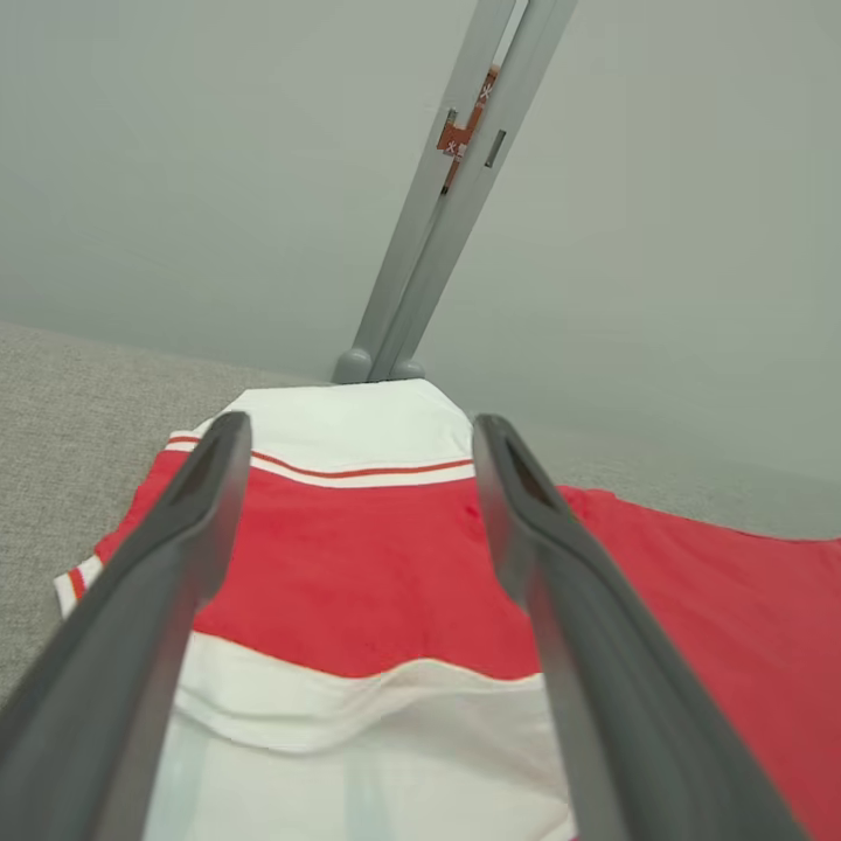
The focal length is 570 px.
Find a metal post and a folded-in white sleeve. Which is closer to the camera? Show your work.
Metal post: at (445, 226), depth ≈ 58.0 cm
Folded-in white sleeve: at (345, 723), depth ≈ 17.1 cm
Compare the depths: 17.1 < 58.0
Closer: folded-in white sleeve
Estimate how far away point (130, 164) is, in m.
0.512
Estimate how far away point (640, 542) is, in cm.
28.4
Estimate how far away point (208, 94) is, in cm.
48.6
